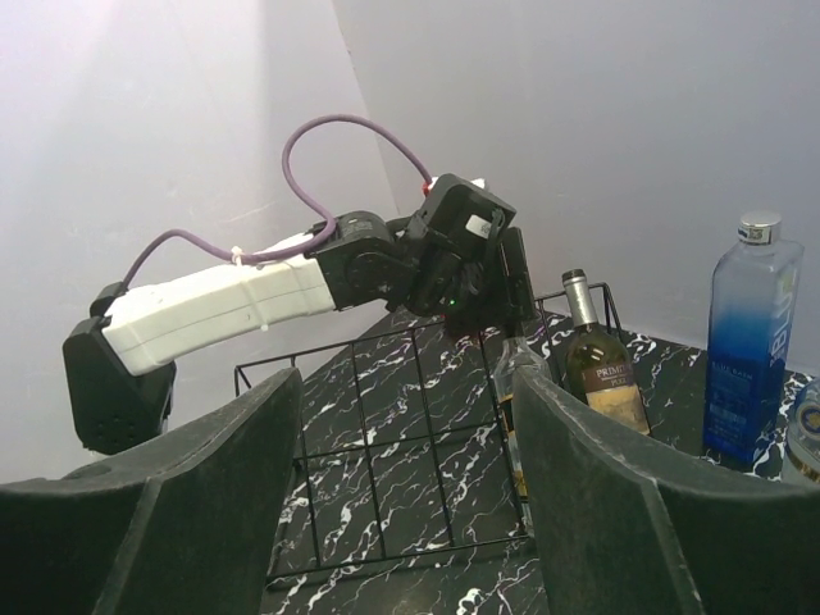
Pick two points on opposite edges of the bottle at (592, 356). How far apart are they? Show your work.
True size: about 6.8 cm
Endpoints: (567, 364), (625, 347)
Apparent size = sqrt((625 - 567)^2 + (364 - 347)^2) = 60 px
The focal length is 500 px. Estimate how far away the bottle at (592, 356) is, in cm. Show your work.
Depth = focal length * true size / apparent size = 500 * 6.8 / 60 = 56.7 cm
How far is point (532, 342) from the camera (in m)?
0.901
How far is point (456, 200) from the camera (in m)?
0.406
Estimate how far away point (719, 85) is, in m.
0.590
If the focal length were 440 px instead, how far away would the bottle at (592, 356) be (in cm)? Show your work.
Depth = focal length * true size / apparent size = 440 * 6.8 / 60 = 49.9 cm
